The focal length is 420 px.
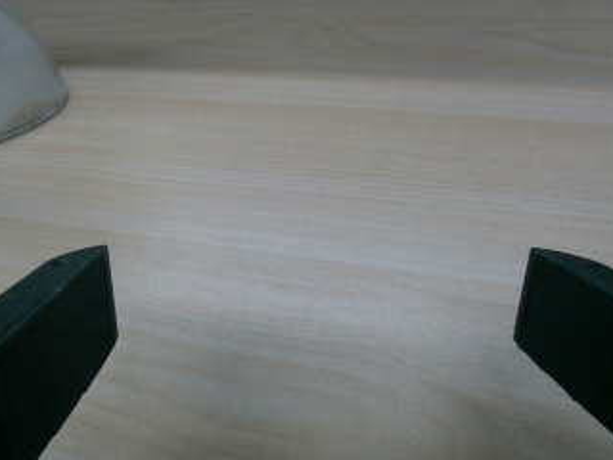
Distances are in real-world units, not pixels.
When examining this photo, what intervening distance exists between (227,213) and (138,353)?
0.070 metres

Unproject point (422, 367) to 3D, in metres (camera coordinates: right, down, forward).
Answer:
(0.038, 0.045, 0.140)

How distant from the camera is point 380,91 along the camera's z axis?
23.4 centimetres

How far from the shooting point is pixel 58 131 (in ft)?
0.753

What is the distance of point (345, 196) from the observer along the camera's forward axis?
187 millimetres

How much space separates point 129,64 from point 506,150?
0.767ft

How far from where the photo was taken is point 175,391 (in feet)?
0.449

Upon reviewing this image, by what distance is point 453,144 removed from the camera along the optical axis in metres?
0.204

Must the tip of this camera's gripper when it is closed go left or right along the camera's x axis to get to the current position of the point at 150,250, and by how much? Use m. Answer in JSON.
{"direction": "left", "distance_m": 0.068}

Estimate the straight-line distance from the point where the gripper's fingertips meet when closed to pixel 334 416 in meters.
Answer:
0.054

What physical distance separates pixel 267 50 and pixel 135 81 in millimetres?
86

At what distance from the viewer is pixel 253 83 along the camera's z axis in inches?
9.70

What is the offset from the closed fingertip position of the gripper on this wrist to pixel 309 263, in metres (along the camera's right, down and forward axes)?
(0.001, 0.005, 0.054)

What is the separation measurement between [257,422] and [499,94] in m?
0.199

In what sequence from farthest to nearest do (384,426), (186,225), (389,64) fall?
1. (389,64)
2. (186,225)
3. (384,426)

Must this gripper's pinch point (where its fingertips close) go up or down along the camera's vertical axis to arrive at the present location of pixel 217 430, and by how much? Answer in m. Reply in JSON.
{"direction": "down", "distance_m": 0.055}

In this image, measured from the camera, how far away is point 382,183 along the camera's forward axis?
191mm

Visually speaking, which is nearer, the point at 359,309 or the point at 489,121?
the point at 359,309

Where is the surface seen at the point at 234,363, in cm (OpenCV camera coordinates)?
(-2.5, 4.6, 14.2)

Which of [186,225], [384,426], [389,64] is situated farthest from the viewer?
[389,64]

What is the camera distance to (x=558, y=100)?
22.0cm

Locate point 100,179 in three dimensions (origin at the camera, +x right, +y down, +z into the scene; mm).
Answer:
(-105, -26, 203)

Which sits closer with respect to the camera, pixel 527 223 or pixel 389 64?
pixel 527 223

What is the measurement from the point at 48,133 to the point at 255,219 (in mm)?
145

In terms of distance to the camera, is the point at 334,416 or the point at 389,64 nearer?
the point at 334,416

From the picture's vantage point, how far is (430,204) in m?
0.182
